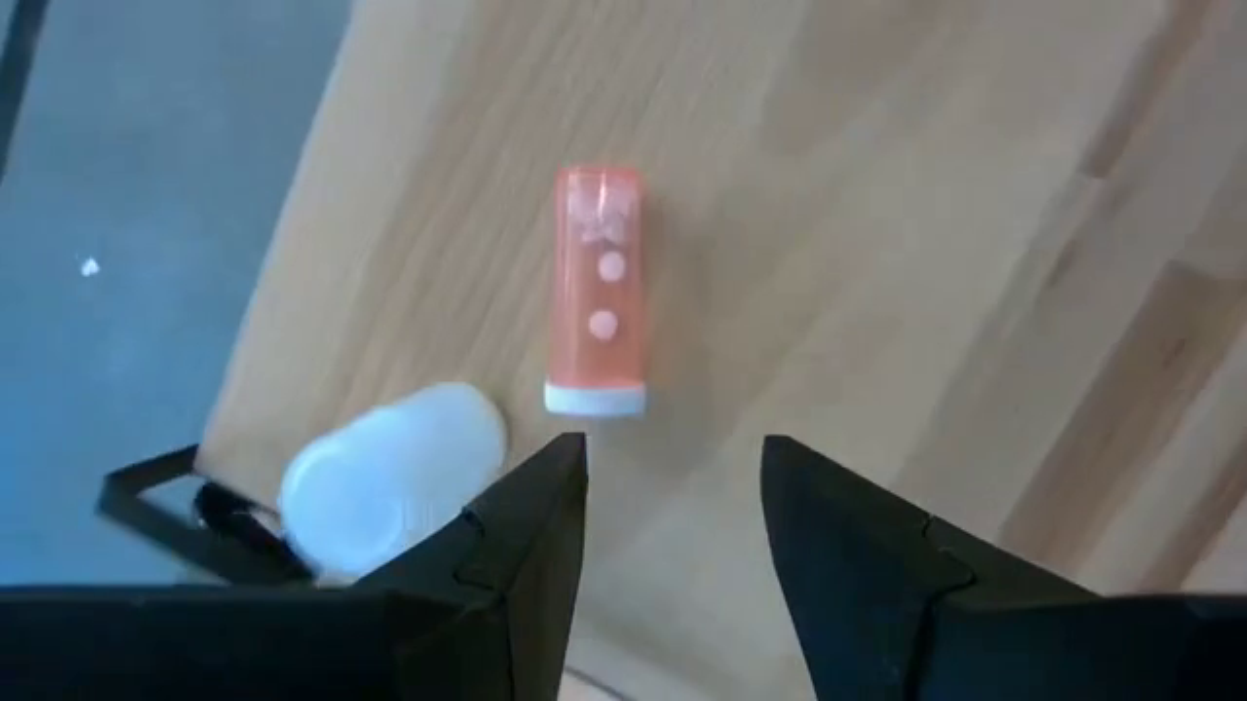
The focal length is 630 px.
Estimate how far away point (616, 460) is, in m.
0.186
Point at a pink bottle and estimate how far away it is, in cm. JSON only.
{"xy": [595, 382], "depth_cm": 17.7}
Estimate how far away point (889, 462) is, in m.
0.175
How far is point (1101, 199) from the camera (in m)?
0.289
